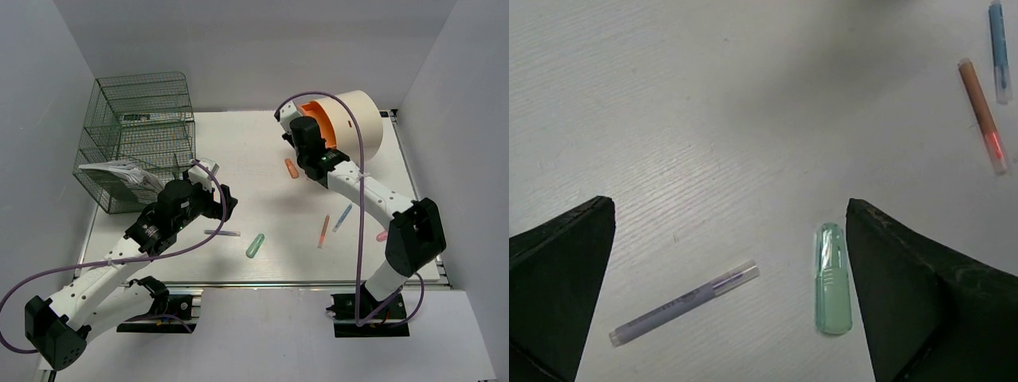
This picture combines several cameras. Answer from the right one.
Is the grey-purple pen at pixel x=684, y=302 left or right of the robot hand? Left.
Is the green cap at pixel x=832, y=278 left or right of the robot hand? Right.
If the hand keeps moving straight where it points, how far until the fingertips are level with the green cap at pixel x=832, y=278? Around 6.0 centimetres.
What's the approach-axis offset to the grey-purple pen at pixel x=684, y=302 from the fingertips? Around 3.8 centimetres.
